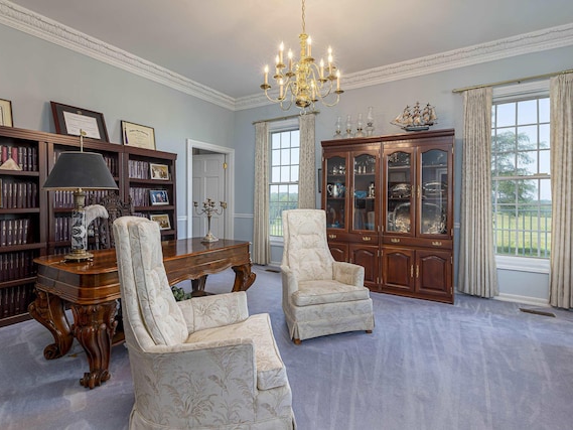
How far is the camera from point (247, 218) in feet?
19.7

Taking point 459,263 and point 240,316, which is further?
point 459,263

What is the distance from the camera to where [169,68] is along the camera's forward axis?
15.6 feet

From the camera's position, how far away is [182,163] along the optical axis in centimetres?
520

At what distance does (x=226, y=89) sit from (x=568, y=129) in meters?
4.68

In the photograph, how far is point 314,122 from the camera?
5201 mm

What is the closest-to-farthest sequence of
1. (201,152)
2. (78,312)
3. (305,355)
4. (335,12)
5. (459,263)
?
(78,312)
(305,355)
(335,12)
(459,263)
(201,152)

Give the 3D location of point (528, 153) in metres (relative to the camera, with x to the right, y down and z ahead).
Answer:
(2.86, -0.73, 3.78)

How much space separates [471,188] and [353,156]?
4.92 feet

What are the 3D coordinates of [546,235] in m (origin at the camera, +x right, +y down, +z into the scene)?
(3.03, 0.23, 3.72)

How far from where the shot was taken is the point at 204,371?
1476 mm

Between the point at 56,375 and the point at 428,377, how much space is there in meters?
2.50

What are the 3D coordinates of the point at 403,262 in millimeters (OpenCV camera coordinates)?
(1461, 589, 4043)

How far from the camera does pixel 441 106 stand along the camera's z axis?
4219mm

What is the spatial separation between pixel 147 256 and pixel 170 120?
3.96 metres

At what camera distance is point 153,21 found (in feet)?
11.5

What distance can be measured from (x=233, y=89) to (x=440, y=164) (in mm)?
3511

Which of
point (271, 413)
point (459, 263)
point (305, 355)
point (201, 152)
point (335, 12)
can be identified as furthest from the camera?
point (201, 152)

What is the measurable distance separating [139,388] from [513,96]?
4.63 m

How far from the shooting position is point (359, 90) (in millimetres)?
4831

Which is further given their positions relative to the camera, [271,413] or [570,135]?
[570,135]

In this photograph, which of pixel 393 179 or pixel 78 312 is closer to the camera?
pixel 78 312

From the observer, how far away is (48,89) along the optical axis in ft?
12.1
